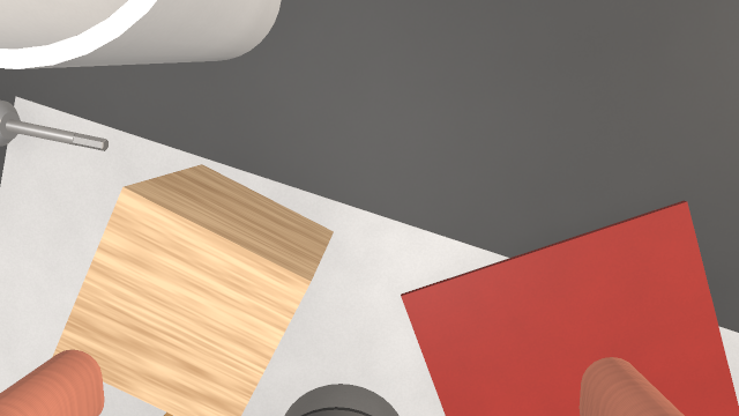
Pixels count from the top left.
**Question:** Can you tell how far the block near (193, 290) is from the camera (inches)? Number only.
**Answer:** 4.9

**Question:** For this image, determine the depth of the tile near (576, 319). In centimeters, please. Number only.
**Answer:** 17.5

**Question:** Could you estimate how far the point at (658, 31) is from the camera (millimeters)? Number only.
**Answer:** 158

